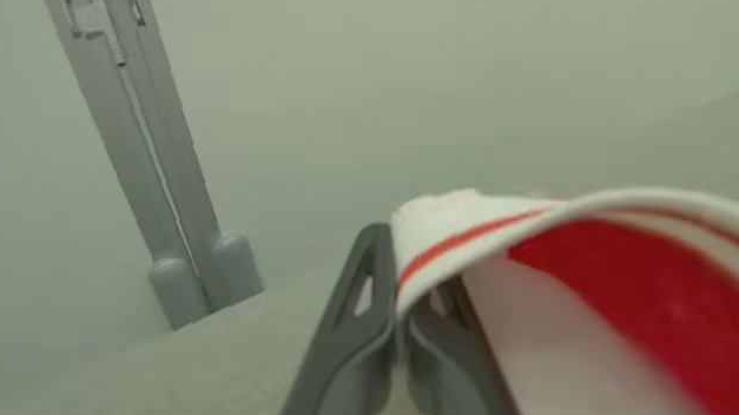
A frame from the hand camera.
Q: If you measured from the camera, would the spot at pixel x=526, y=153 or the spot at pixel x=5, y=191 be closer?
A: The spot at pixel x=5, y=191
Q: So how far away from us is the spot at pixel x=10, y=367 in this picture? A rough figure will do.
A: 56 cm
Q: How much greater is the camera distance to the spot at pixel x=329, y=202 than to the spot at pixel x=18, y=30? A rough figure will do.
A: 21 cm
Q: From this vantage point, how far off is the spot at pixel x=278, y=269? A rough figure will do.
A: 66 cm
